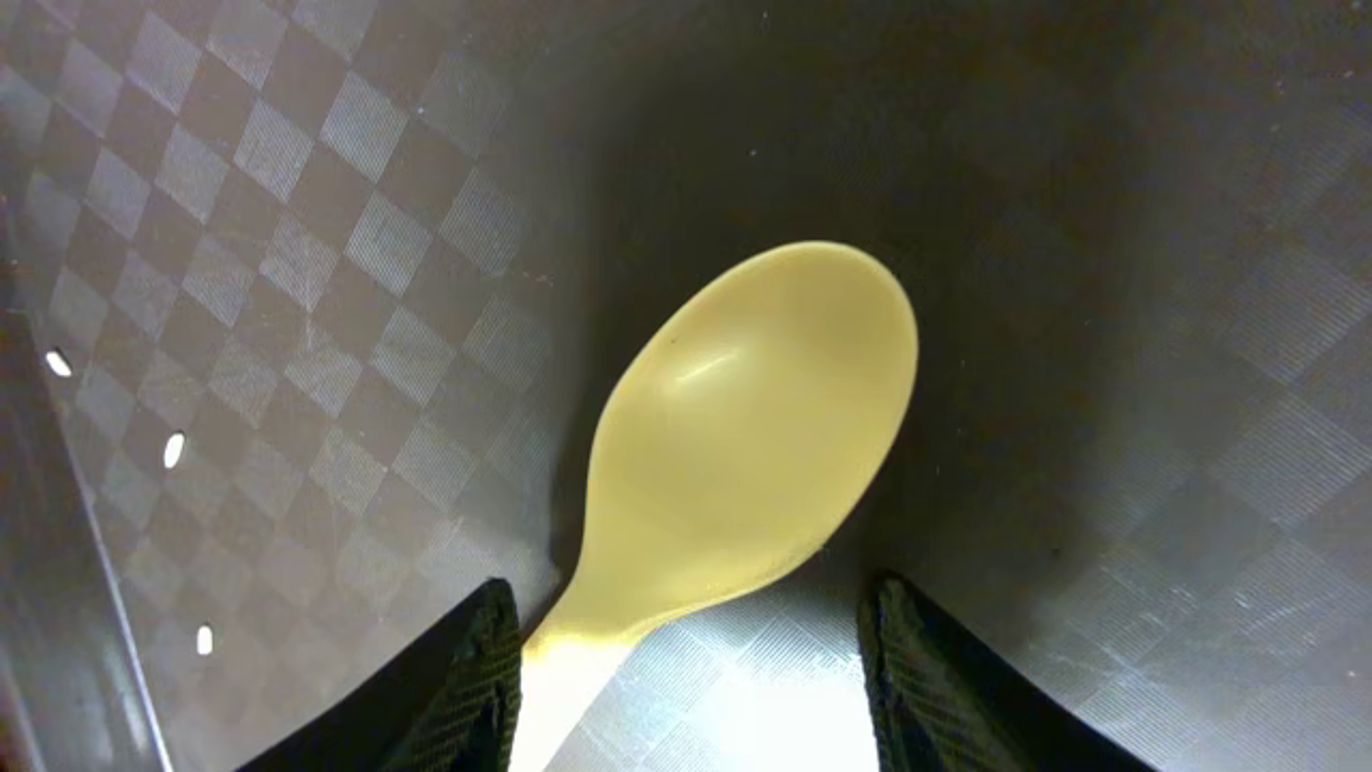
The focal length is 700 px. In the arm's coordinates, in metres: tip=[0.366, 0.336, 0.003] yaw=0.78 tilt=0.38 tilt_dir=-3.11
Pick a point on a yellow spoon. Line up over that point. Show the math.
Yellow spoon: at (755, 408)
Going straight down, the gripper lands at: (691, 614)
Error right in the picture ~ 0.008 m
Error up in the picture ~ 0.031 m
Picture right, in the arm's axes = (cos(yaw), sin(yaw)) = (cos(0.78), sin(0.78)) = (0.711, 0.703)
Picture up, in the arm's axes = (-sin(yaw), cos(yaw)) = (-0.703, 0.711)
Move = error right * picture right + error up * picture up = 0.008 * (0.711, 0.703) + 0.031 * (-0.703, 0.711) = (-0.016, 0.028) m
Goal = tip + move = (0.366, 0.336) + (-0.016, 0.028) = (0.350, 0.364) m
Distance to move = sqrt((-0.016)**2 + 0.028**2) = 0.032 m
Already lined up (within 0.02 m)? 0.032 >= 0.02, so no
